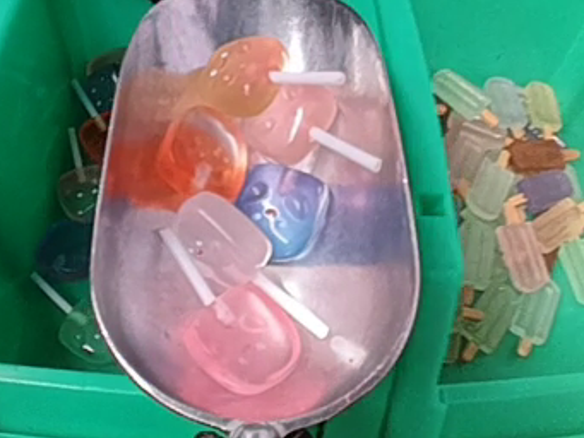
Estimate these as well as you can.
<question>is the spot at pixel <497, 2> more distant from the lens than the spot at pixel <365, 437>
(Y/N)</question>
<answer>Y</answer>
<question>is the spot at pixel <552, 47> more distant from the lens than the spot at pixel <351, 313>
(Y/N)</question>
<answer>Y</answer>
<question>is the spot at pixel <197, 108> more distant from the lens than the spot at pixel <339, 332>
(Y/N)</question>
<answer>Y</answer>
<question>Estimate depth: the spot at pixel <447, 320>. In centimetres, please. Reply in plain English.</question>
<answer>Estimated at 13 centimeters.</answer>
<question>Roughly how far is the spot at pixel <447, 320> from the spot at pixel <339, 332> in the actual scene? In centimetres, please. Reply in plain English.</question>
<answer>Around 4 centimeters, point to point.</answer>
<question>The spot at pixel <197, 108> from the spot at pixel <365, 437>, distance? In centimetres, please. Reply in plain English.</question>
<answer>Somewhere around 9 centimeters.</answer>
